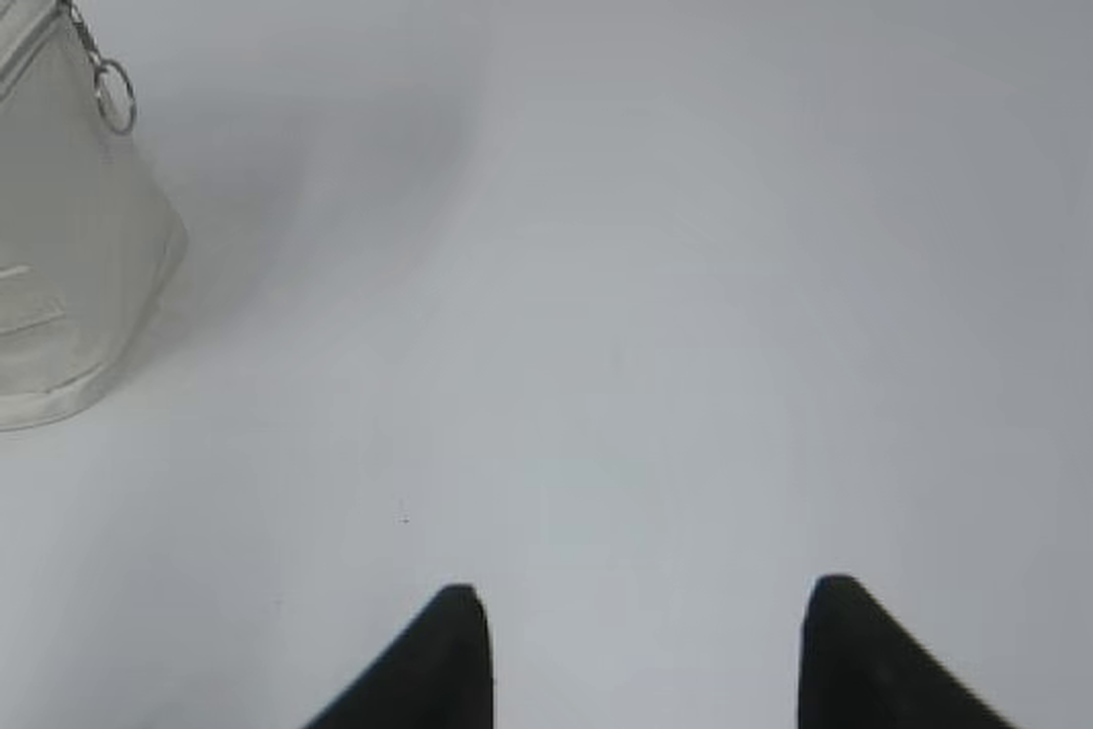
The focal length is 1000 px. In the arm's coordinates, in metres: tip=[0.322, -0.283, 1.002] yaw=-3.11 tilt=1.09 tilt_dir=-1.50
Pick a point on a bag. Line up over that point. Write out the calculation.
Bag: at (64, 267)
Where the gripper would land: below the image
Error right in the image ~ -0.232 m
Error up in the image ~ 0.249 m
Image right, in the arm's axes = (cos(yaw), sin(yaw)) = (cos(-3.11), sin(-3.11)) = (-1.000, -0.032)
Image up, in the arm's axes = (-sin(yaw), cos(yaw)) = (0.032, -1.000)
Move = error right * image right + error up * image up = -0.232 * (-1.000, -0.032) + 0.249 * (0.032, -1.000) = (0.240, -0.242) m
Target = tip + move = (0.322, -0.283) + (0.240, -0.242) = (0.562, -0.525) m
Length of the move = sqrt(0.240**2 + (-0.242)**2) = 0.341 m
Lined up already (within 0.02 m)? 0.341 >= 0.02, so no
